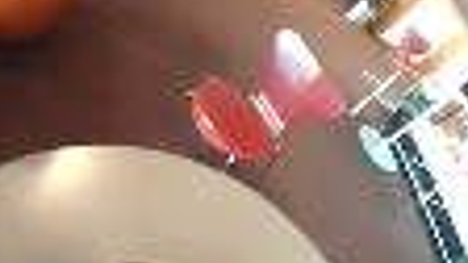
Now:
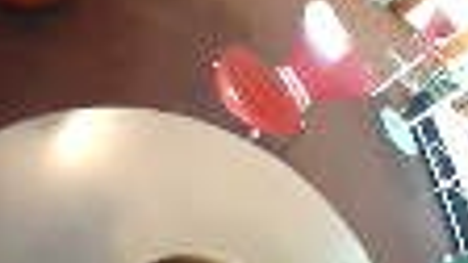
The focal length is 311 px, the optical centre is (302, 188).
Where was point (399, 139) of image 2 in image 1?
[378, 157]
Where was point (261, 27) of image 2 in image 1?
[235, 55]
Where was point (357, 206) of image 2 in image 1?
[338, 225]
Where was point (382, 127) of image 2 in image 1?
[361, 146]
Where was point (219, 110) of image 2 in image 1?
[194, 139]
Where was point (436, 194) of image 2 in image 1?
[417, 207]
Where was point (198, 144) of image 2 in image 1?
[172, 178]
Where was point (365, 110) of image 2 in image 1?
[342, 131]
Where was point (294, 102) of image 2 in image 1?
[269, 127]
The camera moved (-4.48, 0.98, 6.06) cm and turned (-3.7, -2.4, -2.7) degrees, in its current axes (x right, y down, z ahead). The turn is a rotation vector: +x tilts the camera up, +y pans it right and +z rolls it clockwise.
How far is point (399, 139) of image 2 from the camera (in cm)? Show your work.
Same point in image 1: (378, 157)
Lens distortion: small
Without the rotation = (378, 157) rotated by (3.7, 2.4, 2.7) degrees = (395, 140)
Disparity in x = 395 − 399 = -4 px, too small to triangulate
Depth by eye ≈ 304.3 cm
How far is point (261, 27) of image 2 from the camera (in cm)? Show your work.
Same point in image 1: (235, 55)
Lens distortion: too large to triangulate
Depth by eye ≈ 231.8 cm
